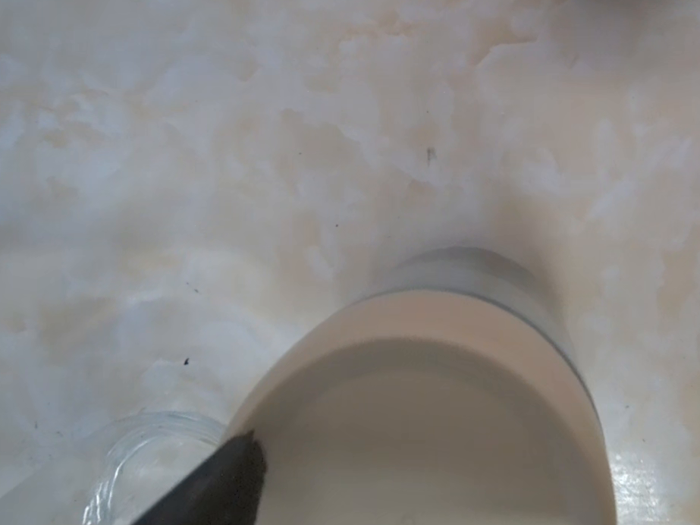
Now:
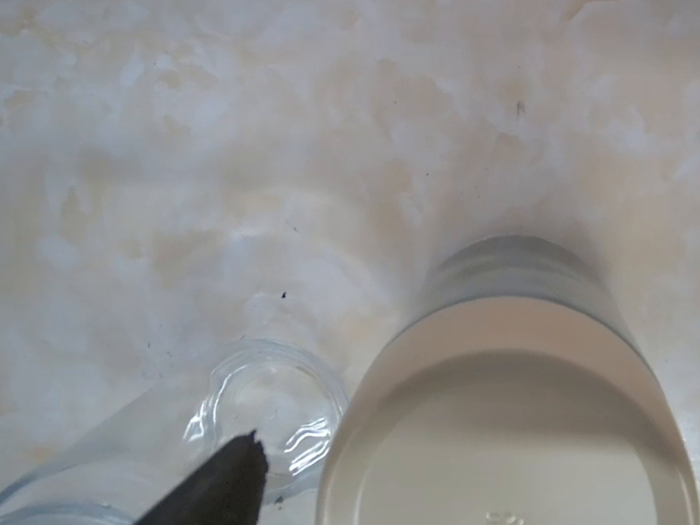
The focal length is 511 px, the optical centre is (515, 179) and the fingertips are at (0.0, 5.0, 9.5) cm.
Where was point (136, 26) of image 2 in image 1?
[15, 84]
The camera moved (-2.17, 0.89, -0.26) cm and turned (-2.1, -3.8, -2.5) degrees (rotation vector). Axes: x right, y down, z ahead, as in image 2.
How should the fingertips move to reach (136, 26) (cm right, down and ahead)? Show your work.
Match in image 1: (15, 84)
Lens distortion: small
Without the rotation = (15, 84) rotated by (2.1, 3.8, 2.5) degrees = (78, 51)
Shift in x = 78 - 136 = -58 px
Pixels from centre = 78 - 515 = -437 px
Depth = (focal length * move right - pixels from centre * move ahead) / shift = (511 * (-2.17) - (-437) * (-0.26)) / (-58) = (-1108.87 - 113.62) / (-58) = -1222.49 / (-58) = 21.1 cm
Right of the camera: about -15.7 cm
Down from the camera: about -5.9 cm
Offset = (right, down, depth) - fingertips = (-15.7, -5.9, 21.1) - (0.0, 5.0, 9.5) = (-15.7, -10.9, 11.6) cm
Is that point where the fingertips would close? no
